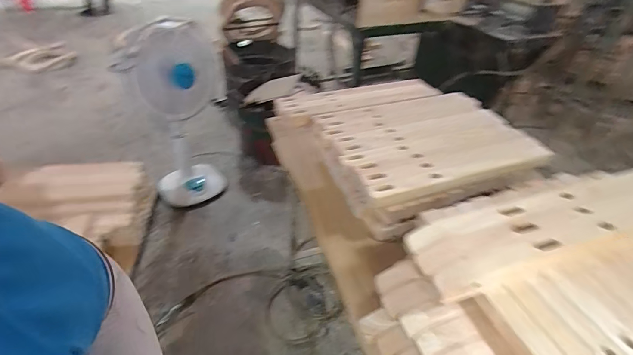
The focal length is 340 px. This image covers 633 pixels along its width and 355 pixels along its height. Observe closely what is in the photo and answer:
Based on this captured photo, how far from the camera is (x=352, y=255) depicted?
0.695 m

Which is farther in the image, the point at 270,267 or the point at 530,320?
the point at 270,267

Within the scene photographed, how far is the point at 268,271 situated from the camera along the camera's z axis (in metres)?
1.585

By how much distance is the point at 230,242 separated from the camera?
66.23 inches

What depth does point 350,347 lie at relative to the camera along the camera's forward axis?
4.360 feet

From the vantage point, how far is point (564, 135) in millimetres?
2084

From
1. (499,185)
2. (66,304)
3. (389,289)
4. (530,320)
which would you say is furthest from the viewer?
(499,185)

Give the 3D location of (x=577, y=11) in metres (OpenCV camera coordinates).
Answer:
(1.533, -0.977, 2.015)

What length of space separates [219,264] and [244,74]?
56.33 inches

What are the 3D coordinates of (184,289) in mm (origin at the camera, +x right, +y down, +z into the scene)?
(-564, 483, 1472)

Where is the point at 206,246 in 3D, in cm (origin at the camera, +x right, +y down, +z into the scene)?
(-53.5, 33.4, 166.9)

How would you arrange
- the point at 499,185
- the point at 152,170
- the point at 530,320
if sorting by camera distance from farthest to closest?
1. the point at 152,170
2. the point at 499,185
3. the point at 530,320

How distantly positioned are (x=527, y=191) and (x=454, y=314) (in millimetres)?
261

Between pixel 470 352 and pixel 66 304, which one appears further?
pixel 470 352

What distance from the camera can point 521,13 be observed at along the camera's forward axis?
1638mm

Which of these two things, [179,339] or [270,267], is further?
[270,267]

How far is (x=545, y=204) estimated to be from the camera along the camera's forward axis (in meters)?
0.533

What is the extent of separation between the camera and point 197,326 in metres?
1.354

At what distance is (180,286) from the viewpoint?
1483mm

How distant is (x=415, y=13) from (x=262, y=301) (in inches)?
65.79

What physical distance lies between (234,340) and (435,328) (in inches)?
42.51

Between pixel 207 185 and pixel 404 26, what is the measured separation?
56.18 inches

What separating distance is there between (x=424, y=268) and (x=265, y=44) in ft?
8.418
